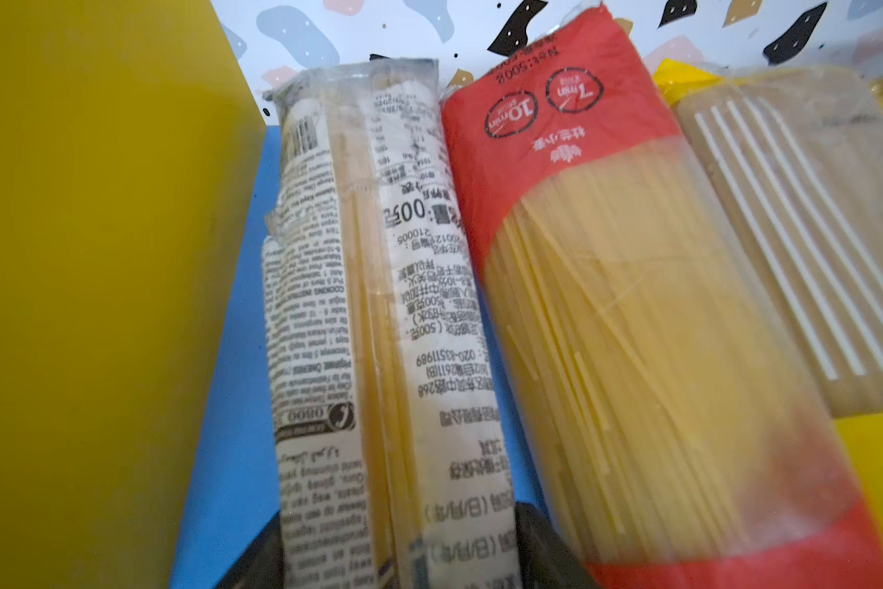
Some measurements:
Question: From the jaws, how far left or right is the red pack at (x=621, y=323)?
1: right 6.2 cm 2: left 6.2 cm
Answer: 1

Question: How far forward of the tool tip is the red pack, along the tool axis?
1: 4.1 cm 2: 8.2 cm 3: 5.8 cm 4: 2.9 cm
Answer: 4

